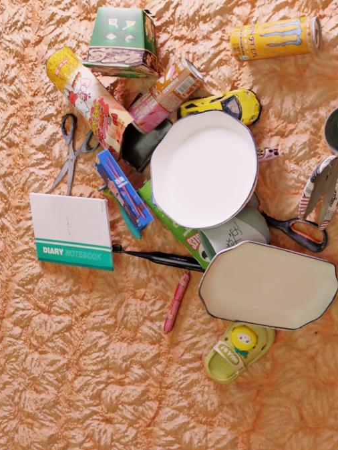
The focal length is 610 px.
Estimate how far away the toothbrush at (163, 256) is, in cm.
121.5
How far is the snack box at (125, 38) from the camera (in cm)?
108.4
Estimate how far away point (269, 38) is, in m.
0.986
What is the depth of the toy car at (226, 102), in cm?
109.1
